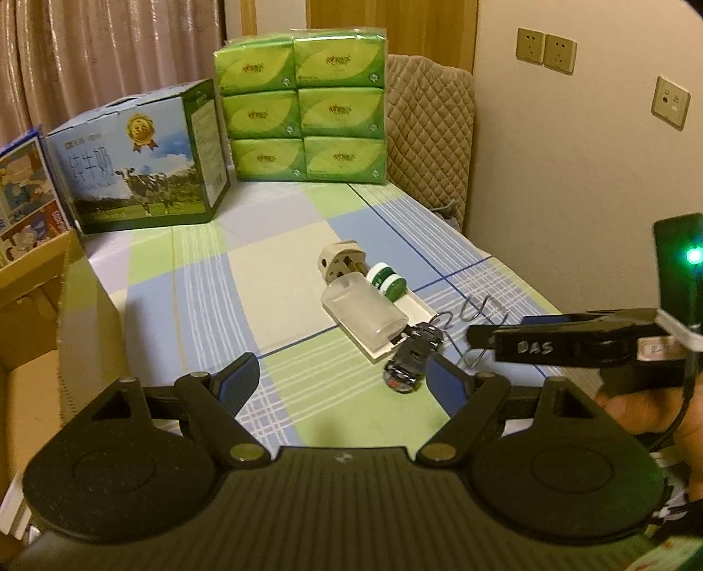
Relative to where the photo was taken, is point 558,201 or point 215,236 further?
point 558,201

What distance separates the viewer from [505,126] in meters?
0.757

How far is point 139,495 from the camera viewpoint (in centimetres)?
4.1

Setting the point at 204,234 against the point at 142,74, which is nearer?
the point at 204,234

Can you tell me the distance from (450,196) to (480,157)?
0.574 ft

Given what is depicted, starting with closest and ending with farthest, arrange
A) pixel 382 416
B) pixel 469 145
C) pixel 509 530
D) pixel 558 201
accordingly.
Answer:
pixel 509 530 < pixel 382 416 < pixel 558 201 < pixel 469 145

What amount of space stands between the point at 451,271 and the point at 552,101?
60.9cm

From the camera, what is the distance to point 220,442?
0.062 meters

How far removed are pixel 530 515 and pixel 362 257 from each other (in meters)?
0.331

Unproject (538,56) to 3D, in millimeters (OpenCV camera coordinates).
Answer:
(477, -548, 562)

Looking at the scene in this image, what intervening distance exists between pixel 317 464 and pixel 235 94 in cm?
53.3

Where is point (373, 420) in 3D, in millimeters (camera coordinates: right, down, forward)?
(24, 116, 252)

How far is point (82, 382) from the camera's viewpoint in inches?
6.02

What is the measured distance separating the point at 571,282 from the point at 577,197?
235 millimetres

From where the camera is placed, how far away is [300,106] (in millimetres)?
453

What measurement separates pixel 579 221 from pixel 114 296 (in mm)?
960

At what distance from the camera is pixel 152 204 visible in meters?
0.429

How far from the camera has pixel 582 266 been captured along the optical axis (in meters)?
0.699

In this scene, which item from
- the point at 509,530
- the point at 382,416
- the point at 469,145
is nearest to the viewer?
the point at 509,530

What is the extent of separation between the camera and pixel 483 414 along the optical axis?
7.3 centimetres

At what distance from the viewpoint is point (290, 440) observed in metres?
0.238

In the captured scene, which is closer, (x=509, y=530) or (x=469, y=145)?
(x=509, y=530)

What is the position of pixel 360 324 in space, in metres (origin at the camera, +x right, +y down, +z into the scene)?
(0.016, 0.043, 0.312)
